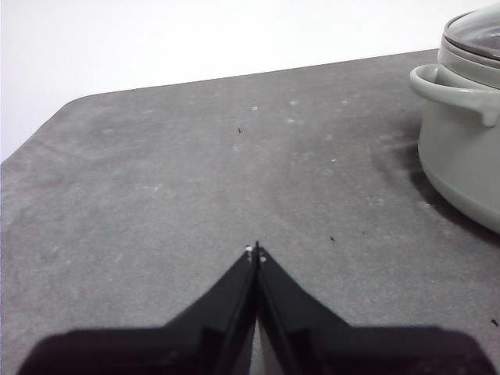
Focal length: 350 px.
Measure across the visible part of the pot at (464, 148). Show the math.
Actual size ≈ 16.9 cm
Edge pixels: (454, 18), (454, 207)
Apparent size = 207 − 18 = 189 px
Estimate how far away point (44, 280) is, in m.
0.313
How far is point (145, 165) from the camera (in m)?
0.465
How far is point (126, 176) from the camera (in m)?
0.448
